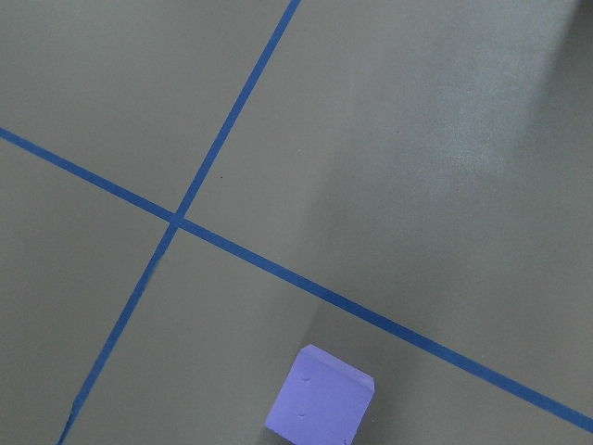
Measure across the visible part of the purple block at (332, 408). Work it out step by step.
Physical size: about 6.2 cm
Edge pixels: (282, 384), (360, 422)
Size in the image = sqrt((360 - 282)^2 + (422 - 384)^2) = 87 px
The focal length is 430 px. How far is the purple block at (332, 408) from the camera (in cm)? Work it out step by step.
Distance from the camera = focal length * physical size / size in the image = 430 * 6.2 / 87 = 30.6 cm
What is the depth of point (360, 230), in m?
0.39
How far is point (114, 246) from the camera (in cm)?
42.8
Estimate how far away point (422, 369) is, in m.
0.36
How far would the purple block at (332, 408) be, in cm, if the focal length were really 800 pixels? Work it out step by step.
Distance from the camera = focal length * physical size / size in the image = 800 * 6.2 / 87 = 57.0 cm
